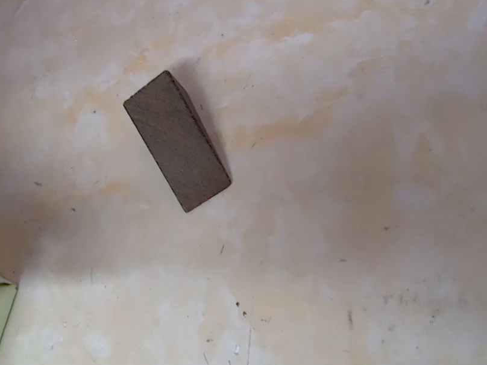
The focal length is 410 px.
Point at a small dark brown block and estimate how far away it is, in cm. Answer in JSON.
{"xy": [160, 109], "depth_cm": 21.1}
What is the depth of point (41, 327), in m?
0.247
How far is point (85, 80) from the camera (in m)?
0.260
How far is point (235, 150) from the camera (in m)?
0.214
